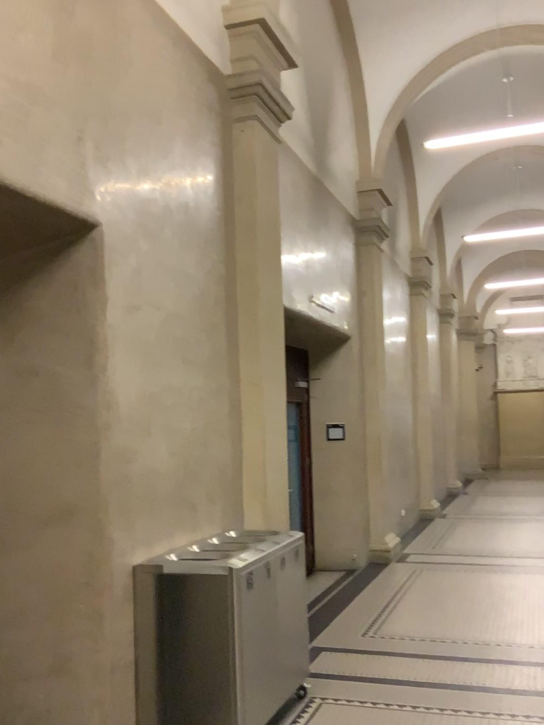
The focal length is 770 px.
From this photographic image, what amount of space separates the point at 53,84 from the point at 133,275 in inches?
41.0

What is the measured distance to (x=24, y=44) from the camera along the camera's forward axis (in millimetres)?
3337

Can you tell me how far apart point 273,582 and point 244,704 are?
0.73m

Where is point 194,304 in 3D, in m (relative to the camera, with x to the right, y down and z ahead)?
(-0.49, -0.37, 4.90)

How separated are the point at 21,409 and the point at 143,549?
101 centimetres

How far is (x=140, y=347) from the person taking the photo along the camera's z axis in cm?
417

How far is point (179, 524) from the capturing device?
14.9ft

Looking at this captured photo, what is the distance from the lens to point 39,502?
12.3 ft

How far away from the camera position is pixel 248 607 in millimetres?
3901

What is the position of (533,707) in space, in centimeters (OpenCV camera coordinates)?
(148, 196, 430)

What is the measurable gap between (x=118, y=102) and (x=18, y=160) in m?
1.04

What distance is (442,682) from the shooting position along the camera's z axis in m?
4.69

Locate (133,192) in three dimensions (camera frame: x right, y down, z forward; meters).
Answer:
(-0.76, -0.93, 4.21)

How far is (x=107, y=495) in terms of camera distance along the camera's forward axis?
385 cm

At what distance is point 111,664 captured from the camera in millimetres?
3781

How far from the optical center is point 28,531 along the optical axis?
3732 mm
